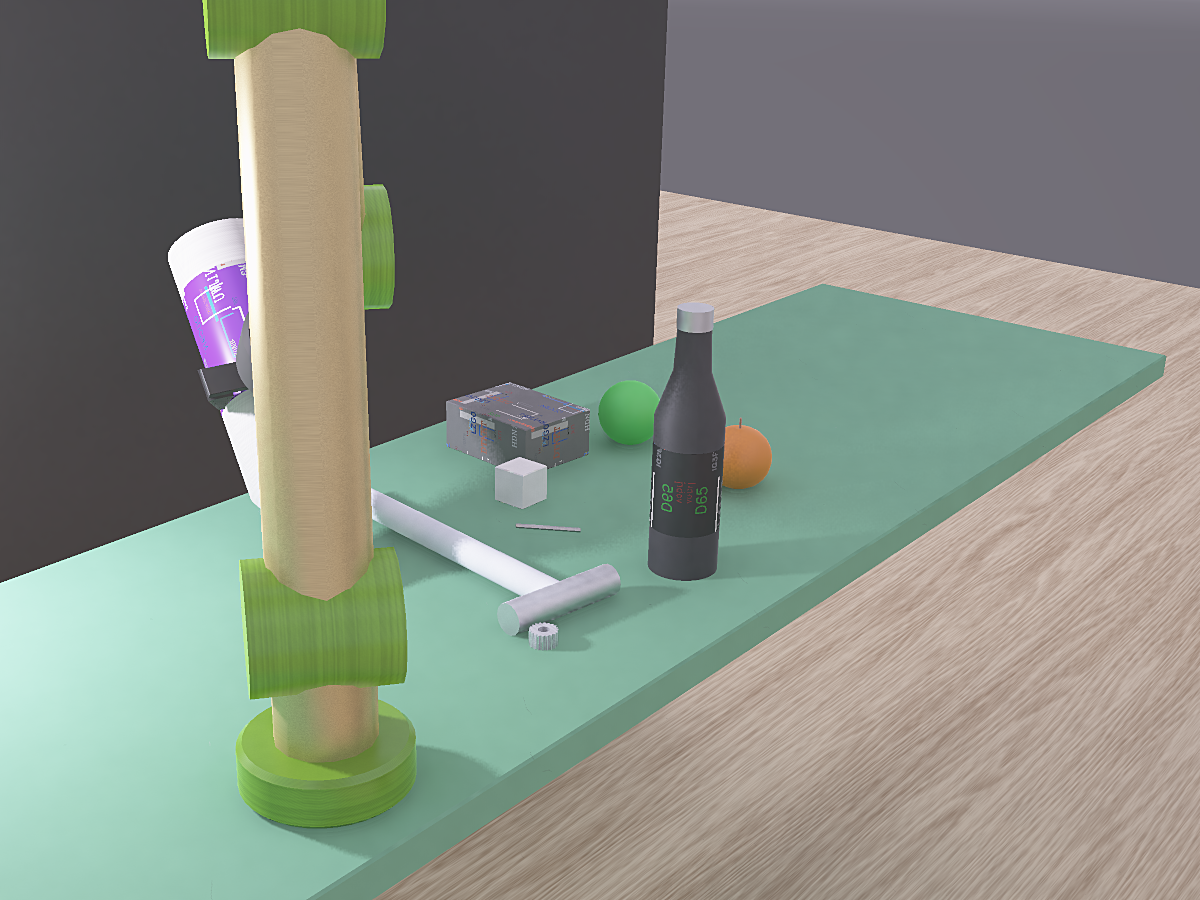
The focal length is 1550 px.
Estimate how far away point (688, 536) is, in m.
1.295
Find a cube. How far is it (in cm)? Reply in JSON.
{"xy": [520, 483], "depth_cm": 143.3}
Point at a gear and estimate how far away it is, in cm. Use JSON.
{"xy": [543, 636], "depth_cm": 118.3}
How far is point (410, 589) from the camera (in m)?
1.280
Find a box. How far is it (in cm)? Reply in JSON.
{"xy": [517, 426], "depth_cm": 150.7}
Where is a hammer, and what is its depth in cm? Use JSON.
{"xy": [501, 569], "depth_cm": 127.3}
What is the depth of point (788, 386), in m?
1.802
